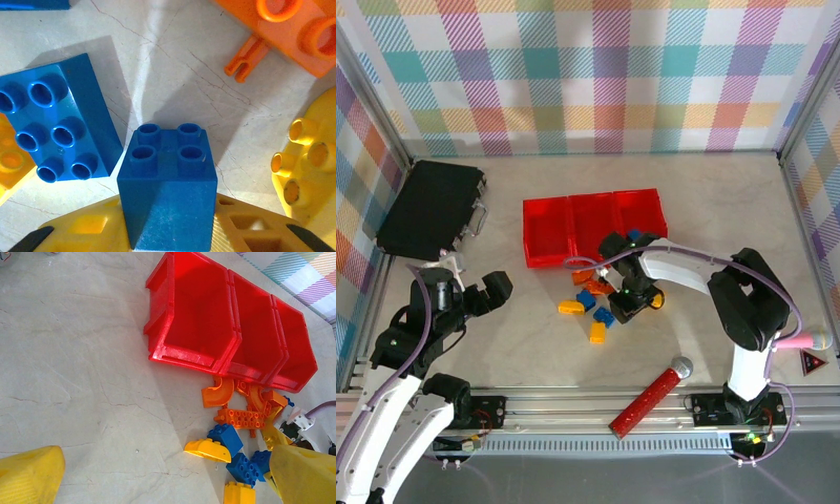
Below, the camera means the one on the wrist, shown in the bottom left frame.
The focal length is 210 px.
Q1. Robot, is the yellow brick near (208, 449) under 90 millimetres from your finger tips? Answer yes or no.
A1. no

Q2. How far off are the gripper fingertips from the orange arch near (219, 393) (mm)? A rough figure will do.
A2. It's 273 millimetres.

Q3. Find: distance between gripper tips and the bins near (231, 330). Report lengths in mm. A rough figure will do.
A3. Estimated at 259 millimetres.

